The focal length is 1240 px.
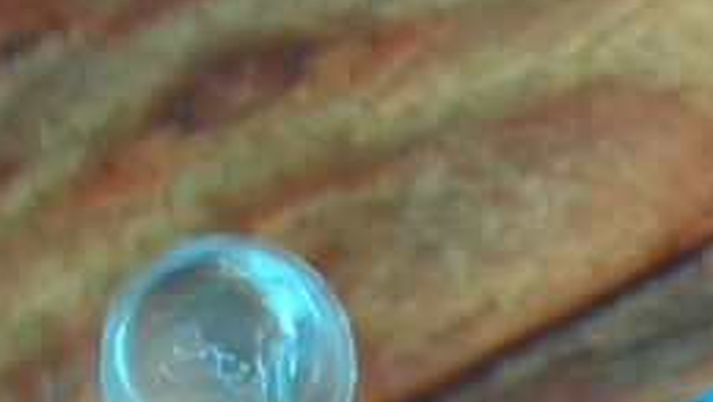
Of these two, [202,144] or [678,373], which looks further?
[678,373]

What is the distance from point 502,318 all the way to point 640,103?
0.375ft

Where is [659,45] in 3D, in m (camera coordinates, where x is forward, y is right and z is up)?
(0.563, 0.135, 0.070)

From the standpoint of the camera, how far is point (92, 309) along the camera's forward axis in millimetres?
515

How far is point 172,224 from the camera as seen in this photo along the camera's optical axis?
0.521 metres

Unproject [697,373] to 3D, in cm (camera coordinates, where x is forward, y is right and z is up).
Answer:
(56.8, 15.3, -7.7)

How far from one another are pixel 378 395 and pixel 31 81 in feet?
0.652

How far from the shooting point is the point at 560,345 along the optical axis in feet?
1.822

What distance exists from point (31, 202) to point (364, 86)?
149 millimetres

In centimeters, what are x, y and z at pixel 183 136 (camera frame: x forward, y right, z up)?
(52.1, -7.3, 2.7)

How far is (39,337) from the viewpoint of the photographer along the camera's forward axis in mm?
510

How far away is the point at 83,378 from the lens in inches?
20.23

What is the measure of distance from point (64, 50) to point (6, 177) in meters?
0.058

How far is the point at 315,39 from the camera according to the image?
532 millimetres

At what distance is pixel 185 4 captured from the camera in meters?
0.521

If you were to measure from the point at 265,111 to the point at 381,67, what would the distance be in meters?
0.054

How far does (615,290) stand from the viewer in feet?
1.838

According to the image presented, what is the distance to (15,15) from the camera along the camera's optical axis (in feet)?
1.665

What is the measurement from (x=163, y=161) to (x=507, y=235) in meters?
0.154

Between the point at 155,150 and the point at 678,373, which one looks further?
the point at 678,373
